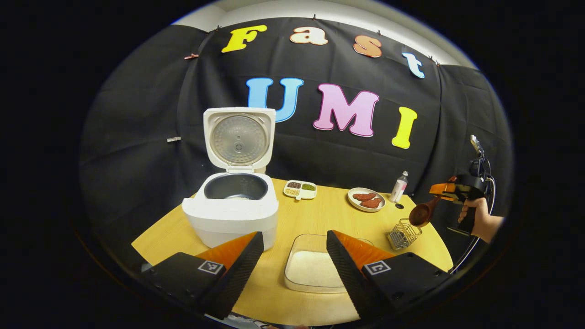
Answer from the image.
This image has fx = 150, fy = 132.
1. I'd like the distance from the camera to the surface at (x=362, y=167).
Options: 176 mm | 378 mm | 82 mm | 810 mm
810 mm
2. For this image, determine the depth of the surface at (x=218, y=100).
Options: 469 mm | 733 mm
733 mm
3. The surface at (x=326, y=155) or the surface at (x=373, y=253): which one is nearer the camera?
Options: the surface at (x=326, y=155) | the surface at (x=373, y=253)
the surface at (x=373, y=253)
